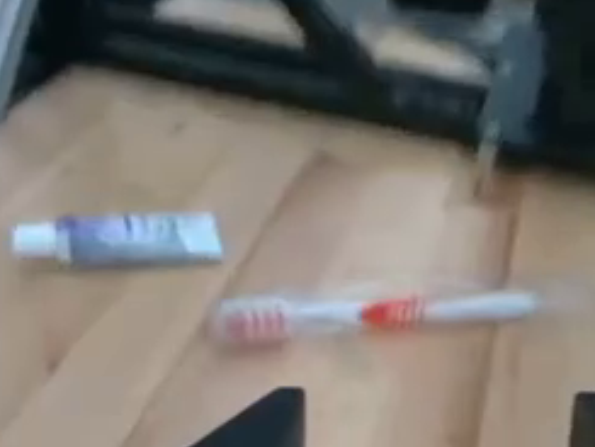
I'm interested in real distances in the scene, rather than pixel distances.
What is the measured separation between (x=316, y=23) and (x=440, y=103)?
99mm

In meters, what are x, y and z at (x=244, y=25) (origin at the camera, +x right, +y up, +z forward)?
(-0.040, 0.156, 0.649)

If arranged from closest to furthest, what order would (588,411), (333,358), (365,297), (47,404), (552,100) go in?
(588,411), (47,404), (333,358), (365,297), (552,100)

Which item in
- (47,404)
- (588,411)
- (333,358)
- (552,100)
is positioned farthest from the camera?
(552,100)

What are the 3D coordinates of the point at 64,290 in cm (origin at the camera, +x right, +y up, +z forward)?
(-11.1, -3.3, 39.3)

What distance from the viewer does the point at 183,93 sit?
57.4 centimetres

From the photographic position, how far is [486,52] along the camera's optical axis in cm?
64.6

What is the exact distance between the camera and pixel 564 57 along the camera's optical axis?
0.729 ft

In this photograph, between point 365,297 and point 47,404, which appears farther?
point 365,297

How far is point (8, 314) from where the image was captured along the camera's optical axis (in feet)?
1.235

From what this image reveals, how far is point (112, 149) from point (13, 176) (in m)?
0.061

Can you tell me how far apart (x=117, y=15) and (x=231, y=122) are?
0.141 metres

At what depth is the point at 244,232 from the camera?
0.441m

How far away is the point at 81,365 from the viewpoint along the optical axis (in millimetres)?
352

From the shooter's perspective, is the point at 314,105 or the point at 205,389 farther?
the point at 314,105

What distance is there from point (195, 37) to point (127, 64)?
55mm

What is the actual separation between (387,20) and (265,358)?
1.461ft

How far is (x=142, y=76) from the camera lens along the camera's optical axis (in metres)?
0.590

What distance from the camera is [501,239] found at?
449mm

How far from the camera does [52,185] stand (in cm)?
46.7

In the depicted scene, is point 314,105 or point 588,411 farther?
point 314,105

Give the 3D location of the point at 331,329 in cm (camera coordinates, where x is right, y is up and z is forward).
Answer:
(1.7, -5.1, 37.7)

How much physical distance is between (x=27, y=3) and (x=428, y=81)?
0.892ft
